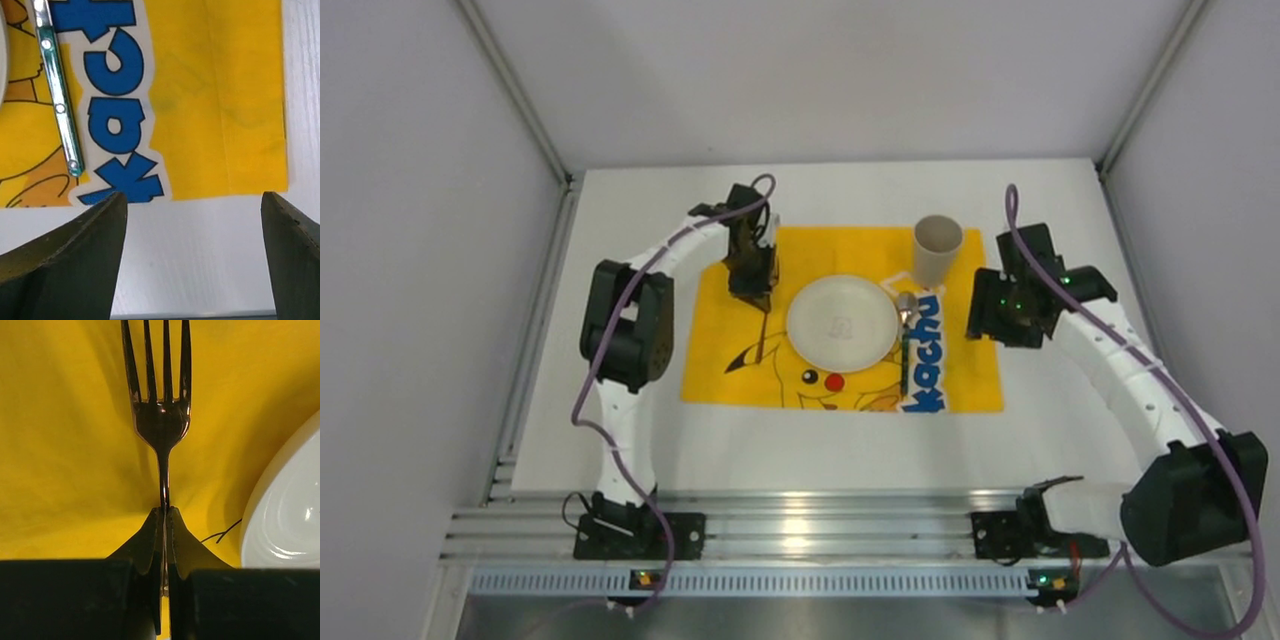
Query: Need to know the nearer one: the spot at pixel (130, 209) or the utensil at (55, 77).
Result: Of the spot at pixel (130, 209) and the utensil at (55, 77), the camera is closer to the utensil at (55, 77).
Query: Tell me how far it is between the spot at pixel (10, 205) and the utensil at (55, 77). [centimetres]
Result: From the spot at pixel (10, 205) to the utensil at (55, 77) it is 13.0cm.
Query: Could you work out the distance between the spot at pixel (197, 246) and the spot at pixel (130, 209)? [centimetres]
Result: A straight line from the spot at pixel (197, 246) to the spot at pixel (130, 209) would be 6.6cm long.
Query: I want to know how far the spot at pixel (227, 243) is from the camera. [centimetres]
Result: The camera sees the spot at pixel (227, 243) at a depth of 30.8cm.
Query: Can you tell if the spot at pixel (138, 83) is closer to the camera than the spot at pixel (10, 205)? Answer yes or no.
Result: Yes
